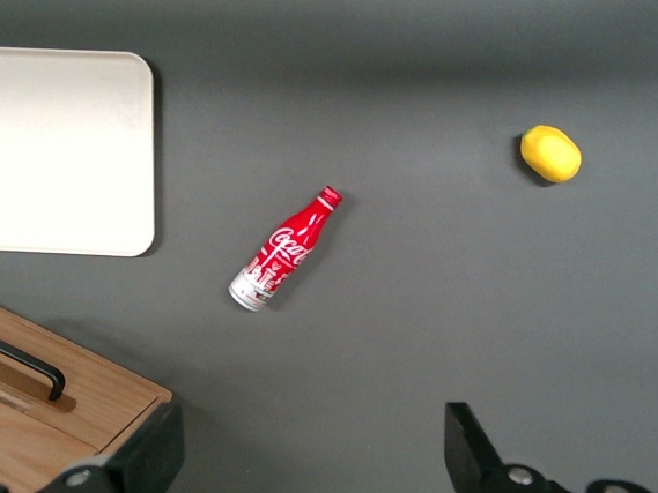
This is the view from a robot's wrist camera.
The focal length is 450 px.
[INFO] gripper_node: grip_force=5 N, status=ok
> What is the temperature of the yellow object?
Can't tell from a photo.
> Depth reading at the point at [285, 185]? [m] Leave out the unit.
0.599
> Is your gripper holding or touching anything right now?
No, the gripper doesn't appear to be holding or touching anything.
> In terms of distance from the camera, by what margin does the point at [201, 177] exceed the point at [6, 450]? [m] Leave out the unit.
0.166
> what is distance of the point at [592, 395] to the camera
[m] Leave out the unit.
0.619
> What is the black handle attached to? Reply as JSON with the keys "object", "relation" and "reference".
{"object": "black handle", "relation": "on", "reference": "wooden cabinet"}
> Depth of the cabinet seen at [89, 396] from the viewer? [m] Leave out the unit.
0.553
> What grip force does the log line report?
5 N
